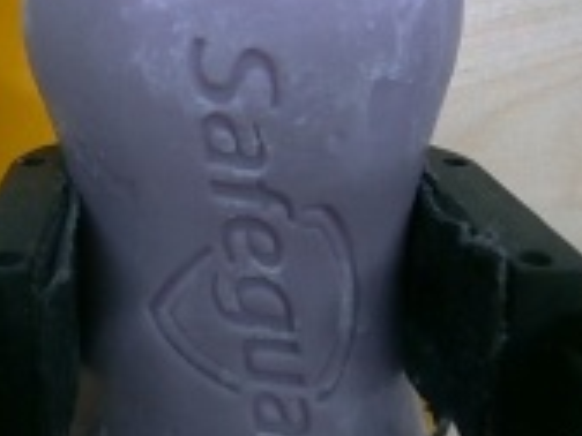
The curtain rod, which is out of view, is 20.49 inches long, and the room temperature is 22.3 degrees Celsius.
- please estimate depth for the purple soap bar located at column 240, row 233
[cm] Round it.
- 7 centimetres.
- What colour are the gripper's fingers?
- Black
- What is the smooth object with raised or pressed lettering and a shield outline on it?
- A bar of soap
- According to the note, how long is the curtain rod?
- The curtain rod is 20.49 inches long.
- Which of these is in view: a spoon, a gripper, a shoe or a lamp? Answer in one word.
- Gripper
